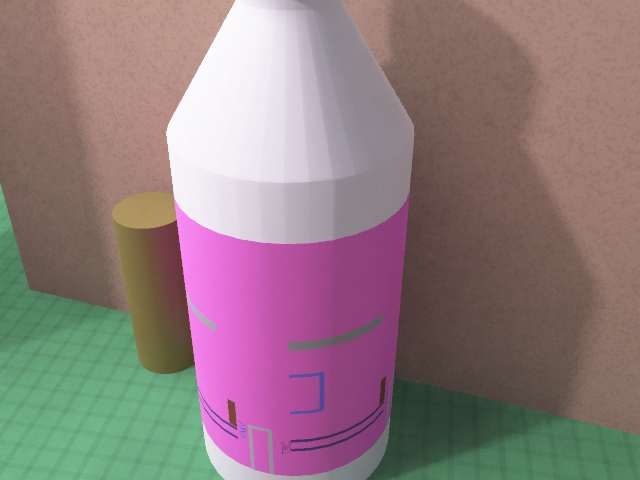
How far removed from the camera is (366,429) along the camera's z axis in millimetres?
225

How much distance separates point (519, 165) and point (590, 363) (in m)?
0.082

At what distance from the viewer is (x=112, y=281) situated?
30.9 cm

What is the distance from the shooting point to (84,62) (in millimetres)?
253

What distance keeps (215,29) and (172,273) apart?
0.090 metres

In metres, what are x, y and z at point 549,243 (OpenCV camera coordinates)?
(0.076, 0.001, 0.229)

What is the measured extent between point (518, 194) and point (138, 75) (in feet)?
0.457

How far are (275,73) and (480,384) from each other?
0.527 feet

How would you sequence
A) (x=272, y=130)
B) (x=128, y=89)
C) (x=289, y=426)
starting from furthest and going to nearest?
(x=128, y=89), (x=289, y=426), (x=272, y=130)

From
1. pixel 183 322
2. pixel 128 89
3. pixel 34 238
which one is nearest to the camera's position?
pixel 128 89

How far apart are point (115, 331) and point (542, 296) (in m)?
0.182

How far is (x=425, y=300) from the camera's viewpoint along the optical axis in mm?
258

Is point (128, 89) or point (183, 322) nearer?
point (128, 89)

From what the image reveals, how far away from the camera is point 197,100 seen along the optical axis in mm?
176

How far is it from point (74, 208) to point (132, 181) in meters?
0.036

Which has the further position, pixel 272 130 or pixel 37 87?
pixel 37 87

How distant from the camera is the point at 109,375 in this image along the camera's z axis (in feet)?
0.927

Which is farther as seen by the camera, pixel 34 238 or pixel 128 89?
pixel 34 238

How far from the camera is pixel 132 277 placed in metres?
0.259

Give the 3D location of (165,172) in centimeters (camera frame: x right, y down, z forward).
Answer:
(-6.0, -2.6, 26.7)

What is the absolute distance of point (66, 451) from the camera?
0.820 feet

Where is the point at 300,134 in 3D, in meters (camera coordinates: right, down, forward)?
(-0.005, -0.025, 0.165)

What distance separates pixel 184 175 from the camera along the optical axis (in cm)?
17.9
